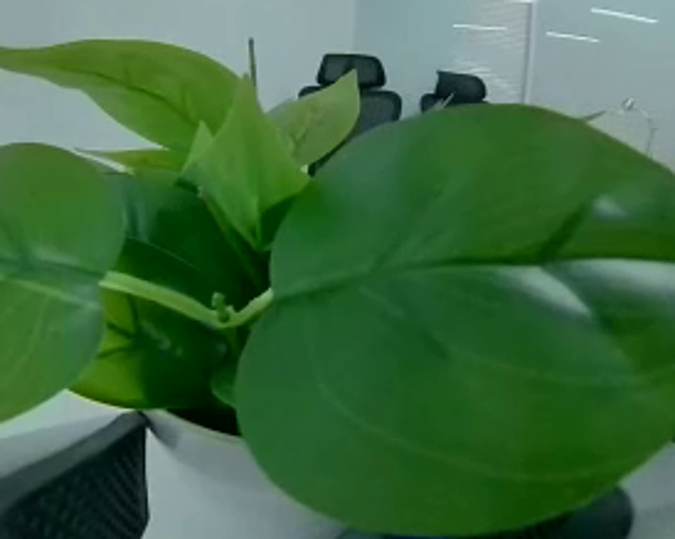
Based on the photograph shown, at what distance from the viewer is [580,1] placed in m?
1.675

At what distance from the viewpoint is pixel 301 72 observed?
6.479ft

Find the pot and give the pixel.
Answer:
[235,493]

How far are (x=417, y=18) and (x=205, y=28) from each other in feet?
4.600

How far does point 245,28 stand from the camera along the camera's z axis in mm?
1310

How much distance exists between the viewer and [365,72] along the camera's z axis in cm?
166.1

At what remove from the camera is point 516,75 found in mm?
1954

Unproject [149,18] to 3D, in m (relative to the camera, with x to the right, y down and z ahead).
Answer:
(-0.510, -0.704, 0.822)

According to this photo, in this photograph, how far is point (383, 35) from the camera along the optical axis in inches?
78.17

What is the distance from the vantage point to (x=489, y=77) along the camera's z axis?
78.49 inches

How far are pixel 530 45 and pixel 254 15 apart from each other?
5.148 ft

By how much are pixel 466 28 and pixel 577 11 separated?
2.191ft

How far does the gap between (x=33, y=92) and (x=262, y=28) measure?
1172mm

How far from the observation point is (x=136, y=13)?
77.4 cm

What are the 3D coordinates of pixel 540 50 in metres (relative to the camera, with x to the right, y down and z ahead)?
(1.212, -1.232, 1.859)
